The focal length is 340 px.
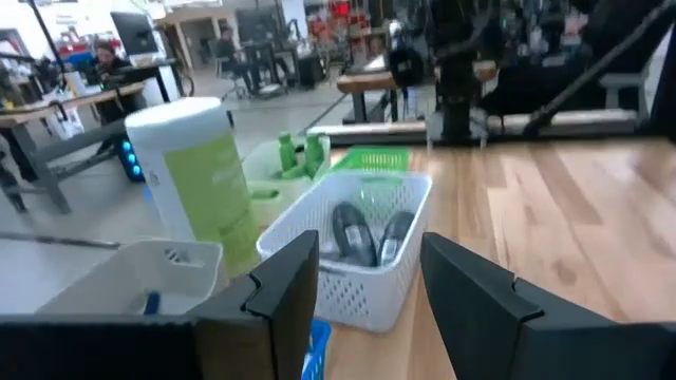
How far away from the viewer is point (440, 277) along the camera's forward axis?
8.9 cm

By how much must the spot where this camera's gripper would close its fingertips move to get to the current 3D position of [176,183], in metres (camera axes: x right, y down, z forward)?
(-0.185, -0.029, 0.255)

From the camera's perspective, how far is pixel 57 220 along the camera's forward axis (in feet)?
9.303

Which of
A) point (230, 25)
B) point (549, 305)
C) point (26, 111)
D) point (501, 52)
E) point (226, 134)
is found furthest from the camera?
point (230, 25)

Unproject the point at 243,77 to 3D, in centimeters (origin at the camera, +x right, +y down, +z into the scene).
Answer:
(-132.1, -156.8, 465.2)

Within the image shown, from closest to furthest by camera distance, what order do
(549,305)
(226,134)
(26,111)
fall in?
(549,305), (226,134), (26,111)

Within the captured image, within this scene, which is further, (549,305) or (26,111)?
(26,111)

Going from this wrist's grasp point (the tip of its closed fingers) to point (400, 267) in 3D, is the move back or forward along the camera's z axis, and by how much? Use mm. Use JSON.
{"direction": "forward", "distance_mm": 198}

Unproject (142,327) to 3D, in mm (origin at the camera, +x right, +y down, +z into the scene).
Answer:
(-20, 14, 35)

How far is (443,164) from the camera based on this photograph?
0.641 metres

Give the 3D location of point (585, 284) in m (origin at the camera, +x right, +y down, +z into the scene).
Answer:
(0.245, 0.092, 0.338)

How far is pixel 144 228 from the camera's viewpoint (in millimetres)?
2433

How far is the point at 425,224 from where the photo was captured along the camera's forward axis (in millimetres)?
405

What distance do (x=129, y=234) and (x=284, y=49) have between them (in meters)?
3.075

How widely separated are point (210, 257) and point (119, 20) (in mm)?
4234

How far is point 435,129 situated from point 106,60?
13.076 feet

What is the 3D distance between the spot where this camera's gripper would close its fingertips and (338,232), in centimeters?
32.9

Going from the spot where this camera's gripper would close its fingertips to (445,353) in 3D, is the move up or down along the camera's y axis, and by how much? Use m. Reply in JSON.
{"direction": "down", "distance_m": 0.122}

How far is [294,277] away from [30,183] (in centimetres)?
428.2

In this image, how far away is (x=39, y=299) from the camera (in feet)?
6.145

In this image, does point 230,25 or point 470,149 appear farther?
point 230,25

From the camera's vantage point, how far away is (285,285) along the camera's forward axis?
0.230 ft

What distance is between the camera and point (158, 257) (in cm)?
39.6

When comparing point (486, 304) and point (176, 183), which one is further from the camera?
point (176, 183)

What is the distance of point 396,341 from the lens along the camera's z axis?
0.318 m

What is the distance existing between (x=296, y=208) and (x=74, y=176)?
4.481 m

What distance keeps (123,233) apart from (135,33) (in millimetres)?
2456
